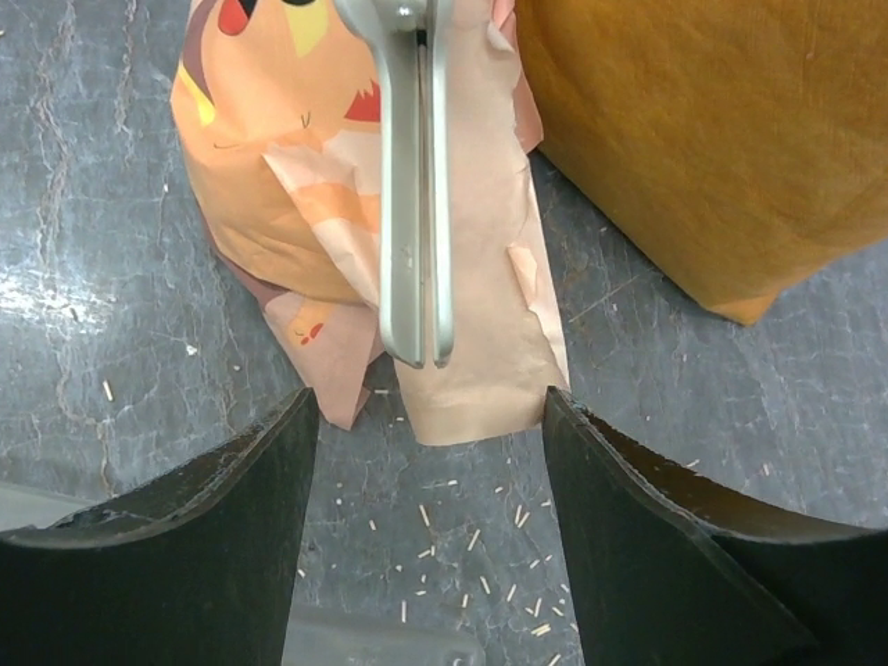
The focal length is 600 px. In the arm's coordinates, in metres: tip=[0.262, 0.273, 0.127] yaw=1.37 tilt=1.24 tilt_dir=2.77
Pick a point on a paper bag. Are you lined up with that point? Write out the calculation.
Paper bag: at (274, 100)
Going straight down, the gripper lands at: (429, 404)
Error right in the picture ~ -0.040 m
Error up in the picture ~ 0.103 m
Picture right, in the arm's axes = (cos(yaw), sin(yaw)) = (cos(1.37), sin(1.37)) = (0.199, 0.980)
Picture up, in the arm's axes = (-sin(yaw), cos(yaw)) = (-0.980, 0.199)
Move = error right * picture right + error up * picture up = -0.040 * (0.199, 0.980) + 0.103 * (-0.980, 0.199) = (-0.109, -0.019) m
Target = tip + move = (0.262, 0.273) + (-0.109, -0.019) = (0.153, 0.254) m
Length of the move = sqrt((-0.109)**2 + (-0.019)**2) = 0.111 m
Lined up (within 0.02 m)? 0.111 >= 0.02, so no
